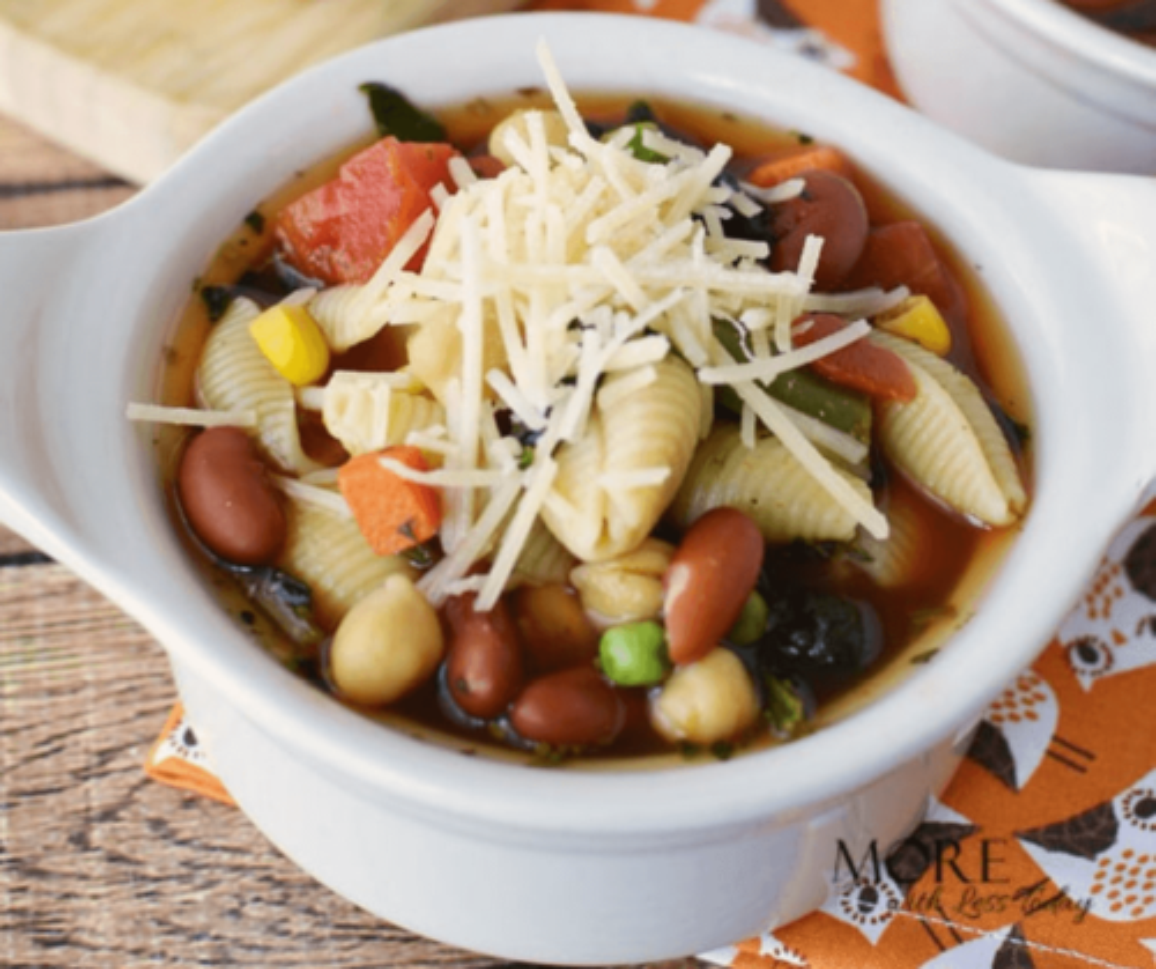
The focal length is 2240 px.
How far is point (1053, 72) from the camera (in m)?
0.311
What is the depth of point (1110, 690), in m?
0.277
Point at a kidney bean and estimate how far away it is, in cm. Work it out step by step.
Position in the image: (710, 581)
Edges: (678, 662), (736, 509)
Size in pixels = sqrt((736 - 678)**2 + (662 - 509)**2) = 164 px
Actual size ~ 1.7 cm
Distance from the camera = focal length * actual size / size in pixels = 2240 * 1.7 / 164 = 23.2 cm
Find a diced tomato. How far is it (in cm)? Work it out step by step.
Position in the image: (364, 211)
Edges: (292, 264), (451, 146)
Size in pixels = sqrt((451 - 292)**2 + (264 - 146)**2) = 198 px
Actual size ~ 2.3 cm
Distance from the camera = focal length * actual size / size in pixels = 2240 * 2.3 / 198 = 26.0 cm
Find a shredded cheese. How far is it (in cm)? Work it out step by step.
Position in the image: (190, 417)
Edges: (126, 412), (255, 422)
Size in pixels = sqrt((255 - 126)**2 + (422 - 412)**2) = 129 px
Actual size ~ 1.4 cm
Distance from the camera = focal length * actual size / size in pixels = 2240 * 1.4 / 129 = 24.3 cm
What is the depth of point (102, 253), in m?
0.251
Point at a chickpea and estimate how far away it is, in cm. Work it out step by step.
Position in the image: (387, 644)
Edges: (350, 699), (419, 593)
Size in pixels = sqrt((419 - 350)**2 + (699 - 593)**2) = 126 px
Actual size ~ 1.3 cm
Distance from the camera = focal length * actual size / size in pixels = 2240 * 1.3 / 126 = 23.1 cm
